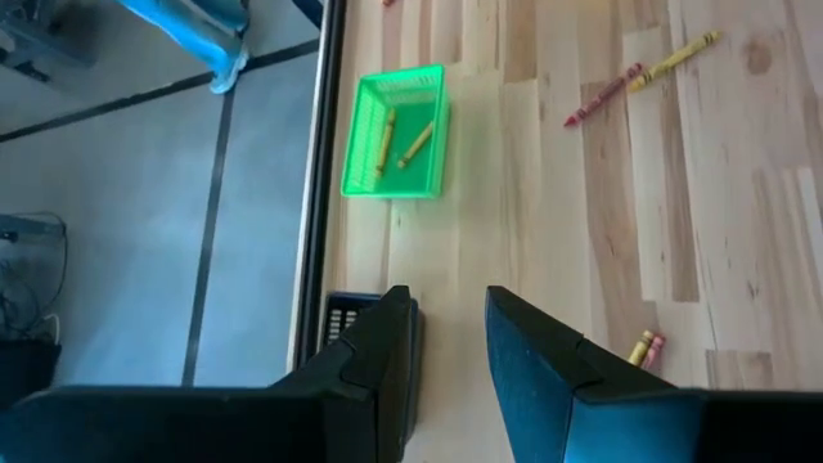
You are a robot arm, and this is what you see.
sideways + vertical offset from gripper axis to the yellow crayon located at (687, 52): 255 mm to the right, 86 mm up.
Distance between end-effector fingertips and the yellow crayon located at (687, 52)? About 435 mm.
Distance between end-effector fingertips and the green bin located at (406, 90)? About 442 mm.
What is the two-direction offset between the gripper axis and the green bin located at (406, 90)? 20 mm to the left, 48 mm up.
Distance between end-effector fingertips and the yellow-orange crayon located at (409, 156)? About 415 mm.
